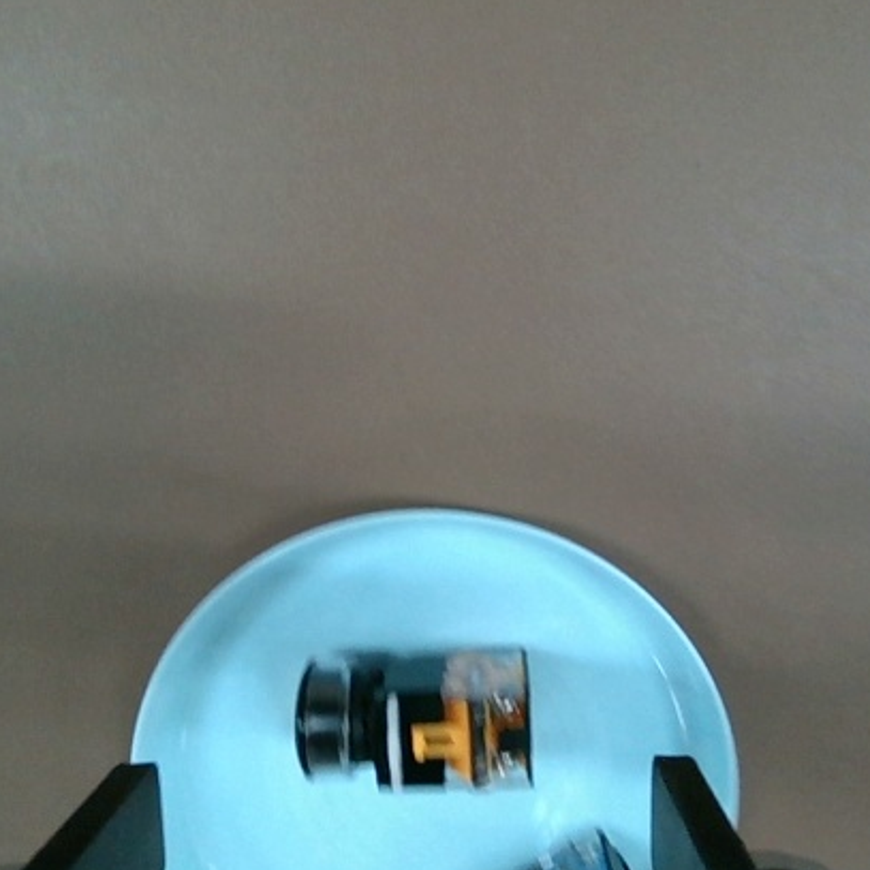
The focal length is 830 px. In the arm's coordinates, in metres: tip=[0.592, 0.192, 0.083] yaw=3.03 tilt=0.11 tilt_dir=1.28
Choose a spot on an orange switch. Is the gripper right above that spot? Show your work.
Orange switch: at (417, 721)
Where the gripper would land: (436, 607)
Offset right in the picture ≈ -0.005 m
Offset up in the picture ≈ -0.022 m
Picture right, in the arm's axes = (cos(yaw), sin(yaw)) = (cos(3.03), sin(3.03)) = (-0.994, 0.111)
Picture up, in the arm's axes = (-sin(yaw), cos(yaw)) = (-0.111, -0.994)
Move = offset right × picture right + offset up × picture up = -0.005 × (-0.994, 0.111) + (-0.022) × (-0.111, -0.994) = (0.007, 0.021) m
Target = tip + move = (0.592, 0.192) + (0.007, 0.021) = (0.599, 0.213) m
Distance to move = √(0.007² + 0.021²) = 0.022 m
Lined up (within 0.02 m)? 0.022 ≥ 0.02, so no
